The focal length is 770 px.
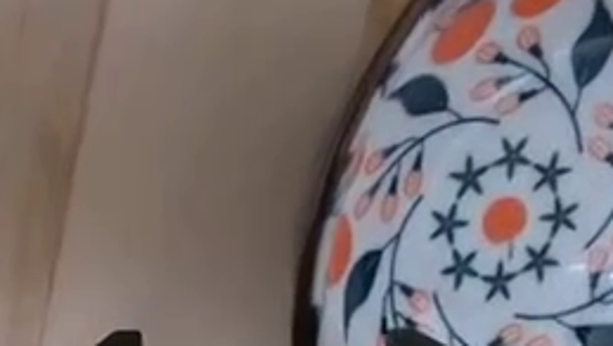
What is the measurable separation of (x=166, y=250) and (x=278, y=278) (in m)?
0.02

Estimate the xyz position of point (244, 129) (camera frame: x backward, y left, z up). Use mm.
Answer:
(-141, 12, 8)

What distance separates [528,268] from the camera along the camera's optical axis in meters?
0.16

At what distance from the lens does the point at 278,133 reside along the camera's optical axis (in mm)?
143

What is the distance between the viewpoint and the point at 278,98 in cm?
14.2

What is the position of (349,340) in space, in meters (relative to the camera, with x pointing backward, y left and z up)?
(-0.131, -0.007, -0.029)

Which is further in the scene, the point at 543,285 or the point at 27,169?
the point at 543,285

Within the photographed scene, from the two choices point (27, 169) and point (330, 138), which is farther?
point (330, 138)

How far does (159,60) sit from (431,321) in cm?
7.0

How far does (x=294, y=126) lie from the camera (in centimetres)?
14.4

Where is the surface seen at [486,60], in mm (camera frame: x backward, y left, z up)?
(-138, -30, 19)

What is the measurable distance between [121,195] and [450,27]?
0.201 feet

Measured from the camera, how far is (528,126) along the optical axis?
0.487ft

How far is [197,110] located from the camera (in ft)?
0.45

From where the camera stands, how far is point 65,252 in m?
0.13

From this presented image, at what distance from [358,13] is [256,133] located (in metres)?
0.03

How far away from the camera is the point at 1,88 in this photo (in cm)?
12.3

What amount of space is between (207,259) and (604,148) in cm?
7.8

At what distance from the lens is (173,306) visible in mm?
141
